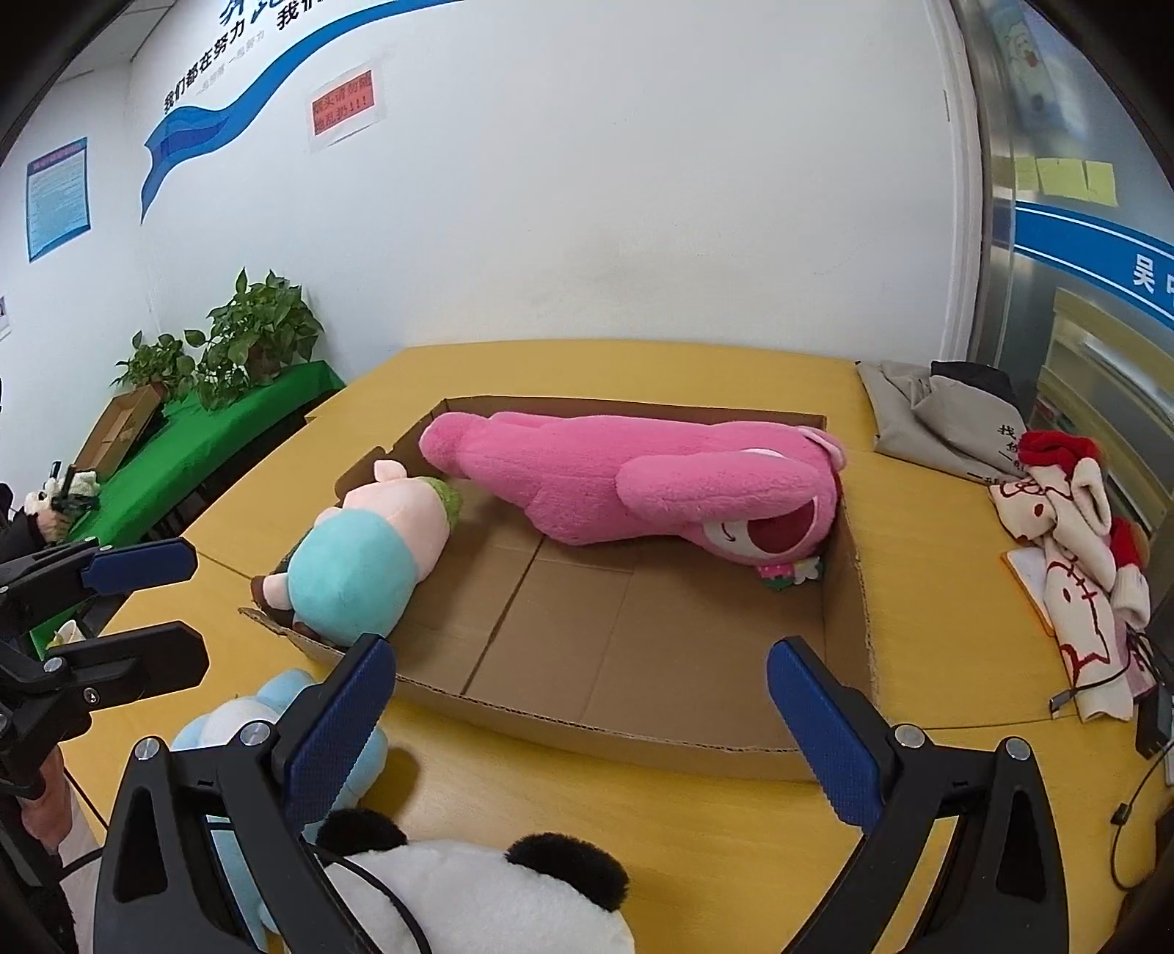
How wide is the long pink plush bear, so I know how far to open the claw? Somewhere near 102 millimeters.
Who is nearer to the camera, the cardboard box at [629, 650] or the light blue plush at [352, 571]? The light blue plush is closer to the camera.
